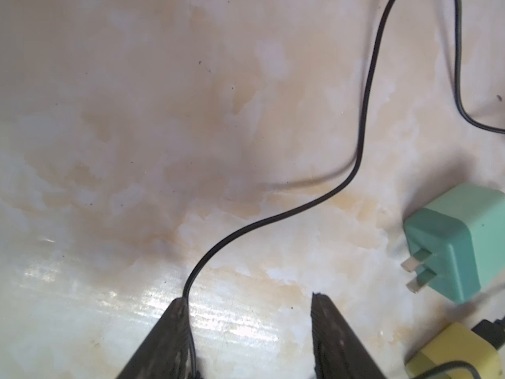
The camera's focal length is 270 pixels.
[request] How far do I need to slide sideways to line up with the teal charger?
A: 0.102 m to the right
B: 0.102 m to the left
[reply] A: 0.102 m to the right
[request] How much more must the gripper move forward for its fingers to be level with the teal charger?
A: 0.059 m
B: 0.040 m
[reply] B: 0.040 m
